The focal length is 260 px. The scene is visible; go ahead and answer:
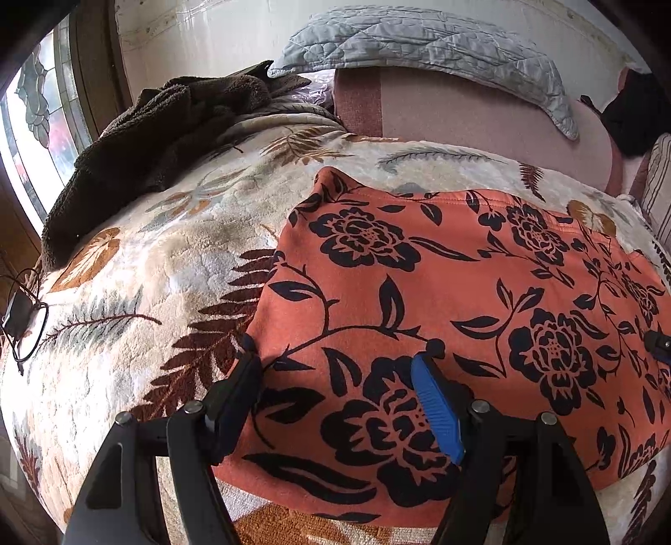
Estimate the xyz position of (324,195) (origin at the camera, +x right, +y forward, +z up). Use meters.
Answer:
(-0.008, 0.209, 0.079)

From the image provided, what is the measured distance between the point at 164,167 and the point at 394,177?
14.01 inches

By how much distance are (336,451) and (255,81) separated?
0.607 metres

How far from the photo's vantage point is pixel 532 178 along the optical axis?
30.5 cm

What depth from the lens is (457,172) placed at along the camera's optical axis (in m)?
0.302

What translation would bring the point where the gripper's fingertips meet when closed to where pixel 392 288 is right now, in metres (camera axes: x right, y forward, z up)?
(0.034, 0.015, 0.035)

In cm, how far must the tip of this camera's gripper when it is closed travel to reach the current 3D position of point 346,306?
2.7

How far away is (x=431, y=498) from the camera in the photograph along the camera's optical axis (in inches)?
2.79

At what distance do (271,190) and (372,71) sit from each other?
1.189 feet

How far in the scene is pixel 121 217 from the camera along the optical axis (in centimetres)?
28.7

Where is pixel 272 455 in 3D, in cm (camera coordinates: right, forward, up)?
(-2.4, 8.4, -6.5)

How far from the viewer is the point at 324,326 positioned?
4.99 inches

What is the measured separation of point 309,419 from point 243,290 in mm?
114

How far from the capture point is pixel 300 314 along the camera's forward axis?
0.131 meters

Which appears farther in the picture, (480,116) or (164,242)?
(480,116)

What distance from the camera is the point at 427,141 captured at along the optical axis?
43.3 cm

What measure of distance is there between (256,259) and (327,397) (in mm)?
134

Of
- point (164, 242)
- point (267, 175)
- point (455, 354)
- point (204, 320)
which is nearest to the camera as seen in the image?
point (455, 354)

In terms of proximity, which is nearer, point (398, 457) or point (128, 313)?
point (398, 457)

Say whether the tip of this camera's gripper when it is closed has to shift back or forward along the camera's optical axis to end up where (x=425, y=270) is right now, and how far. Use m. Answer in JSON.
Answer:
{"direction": "forward", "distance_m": 0.026}

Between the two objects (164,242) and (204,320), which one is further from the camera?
(164,242)

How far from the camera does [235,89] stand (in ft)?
1.258

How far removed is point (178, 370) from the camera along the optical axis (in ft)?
0.439

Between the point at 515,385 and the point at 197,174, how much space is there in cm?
45.0

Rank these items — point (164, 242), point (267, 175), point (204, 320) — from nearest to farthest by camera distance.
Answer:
point (204, 320)
point (164, 242)
point (267, 175)

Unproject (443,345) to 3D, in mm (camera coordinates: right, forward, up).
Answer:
(57, 125, -30)

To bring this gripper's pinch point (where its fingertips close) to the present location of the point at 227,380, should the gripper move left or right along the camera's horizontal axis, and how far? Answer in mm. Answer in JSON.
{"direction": "left", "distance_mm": 40}
